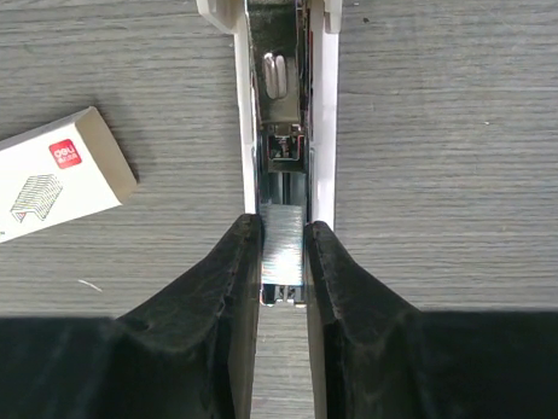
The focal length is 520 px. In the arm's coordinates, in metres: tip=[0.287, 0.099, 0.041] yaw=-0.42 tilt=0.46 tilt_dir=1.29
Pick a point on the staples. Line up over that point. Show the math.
Staples: pixel (284, 246)
Where the gripper would land: (281, 230)
Error right in the picture: about 0.001 m
Error up in the picture: about -0.003 m
Picture right, in the arm's axes = (cos(yaw), sin(yaw)) = (cos(-0.42), sin(-0.42)) = (0.913, -0.408)
Picture up, in the arm's axes = (-sin(yaw), cos(yaw)) = (0.408, 0.913)
Move = error right * picture right + error up * picture up = 0.001 * (0.913, -0.408) + (-0.003) * (0.408, 0.913) = (0.000, -0.003) m
Goal = tip + move = (0.287, 0.099) + (0.000, -0.003) = (0.287, 0.096) m
Distance to move = sqrt(0.000^2 + (-0.003)^2) = 0.003 m
Lined up to begin with (within 0.02 m)? 0.003 < 0.02, so yes
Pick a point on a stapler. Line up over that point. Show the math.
Stapler: pixel (282, 112)
Where the gripper would land: (281, 230)
Error right in the picture: about 0.000 m
Error up in the picture: about 0.036 m
Picture right, in the arm's axes = (cos(yaw), sin(yaw)) = (cos(-0.42), sin(-0.42)) = (0.913, -0.408)
Picture up, in the arm's axes = (-sin(yaw), cos(yaw)) = (0.408, 0.913)
Move = error right * picture right + error up * picture up = 0.000 * (0.913, -0.408) + 0.036 * (0.408, 0.913) = (0.015, 0.033) m
Goal = tip + move = (0.287, 0.099) + (0.015, 0.033) = (0.302, 0.132) m
Distance to move = sqrt(0.015^2 + 0.033^2) = 0.036 m
Lined up to begin with (within 0.02 m)? 0.036 >= 0.02, so no
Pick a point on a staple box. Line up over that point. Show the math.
Staple box: pixel (35, 187)
Where the gripper would land: (281, 230)
Error right in the picture: about -0.080 m
Error up in the picture: about 0.005 m
Picture right, in the arm's axes = (cos(yaw), sin(yaw)) = (cos(-0.42), sin(-0.42)) = (0.913, -0.408)
Picture up, in the arm's axes = (-sin(yaw), cos(yaw)) = (0.408, 0.913)
Move = error right * picture right + error up * picture up = -0.080 * (0.913, -0.408) + 0.005 * (0.408, 0.913) = (-0.071, 0.037) m
Goal = tip + move = (0.287, 0.099) + (-0.071, 0.037) = (0.216, 0.136) m
Distance to move = sqrt((-0.071)^2 + 0.037^2) = 0.080 m
Lined up to begin with (within 0.02 m)? 0.080 >= 0.02, so no
